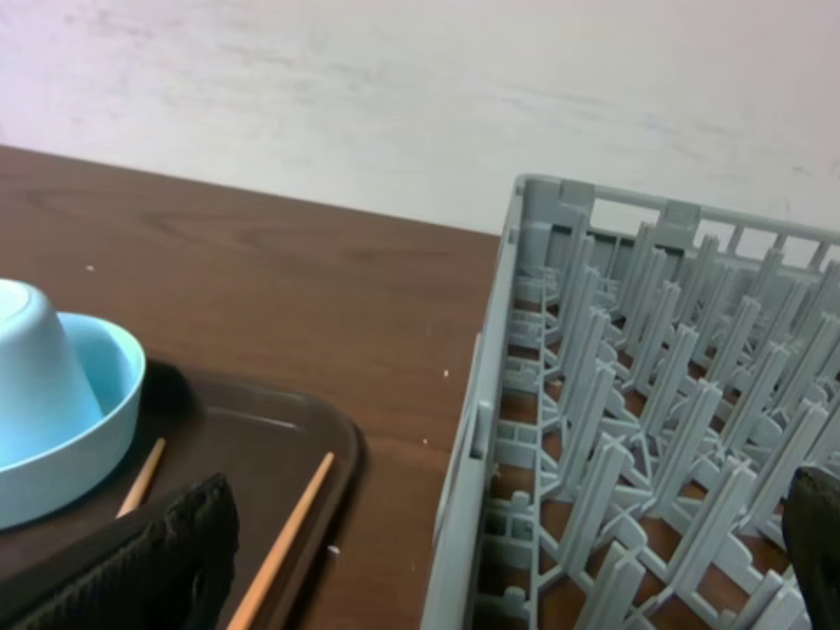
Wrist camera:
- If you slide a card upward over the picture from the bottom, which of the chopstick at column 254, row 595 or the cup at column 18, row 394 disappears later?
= the cup
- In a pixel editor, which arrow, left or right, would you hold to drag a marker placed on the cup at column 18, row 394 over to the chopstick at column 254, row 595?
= right
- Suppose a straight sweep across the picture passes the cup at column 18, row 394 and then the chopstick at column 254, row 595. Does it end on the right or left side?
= right
